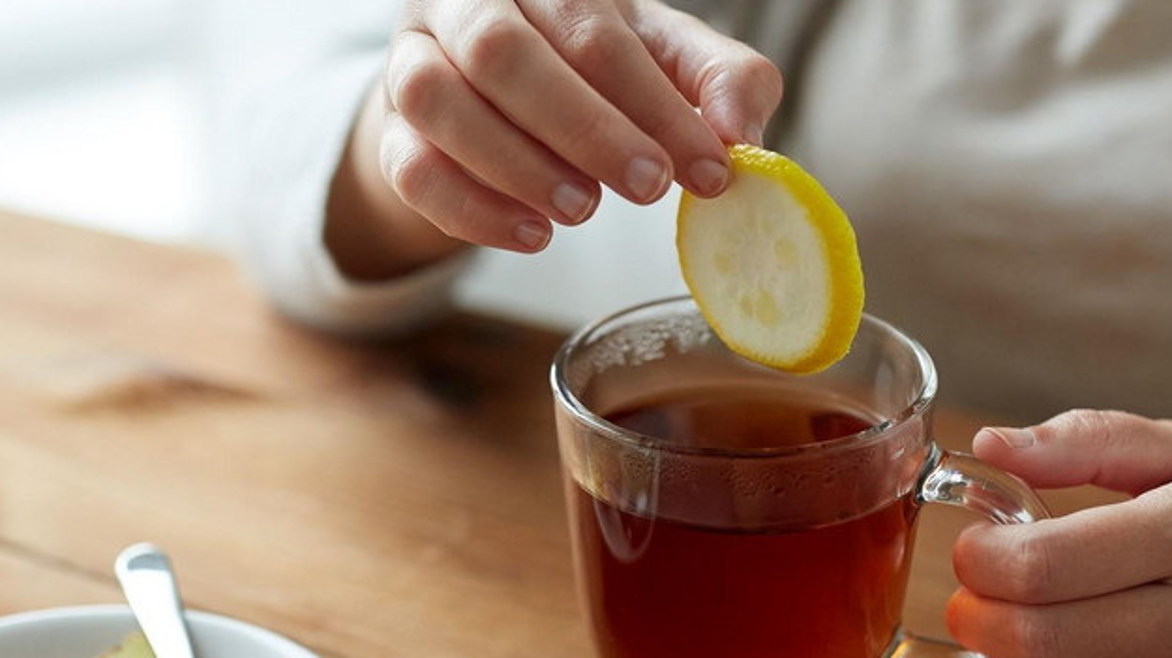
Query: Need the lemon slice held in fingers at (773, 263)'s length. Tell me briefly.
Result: It's about 2.0 in long.
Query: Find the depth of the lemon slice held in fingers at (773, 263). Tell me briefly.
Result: Its depth is about 19.4 in.
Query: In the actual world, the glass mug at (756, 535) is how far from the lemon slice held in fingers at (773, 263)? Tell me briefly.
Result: I'd say 2.2 in.
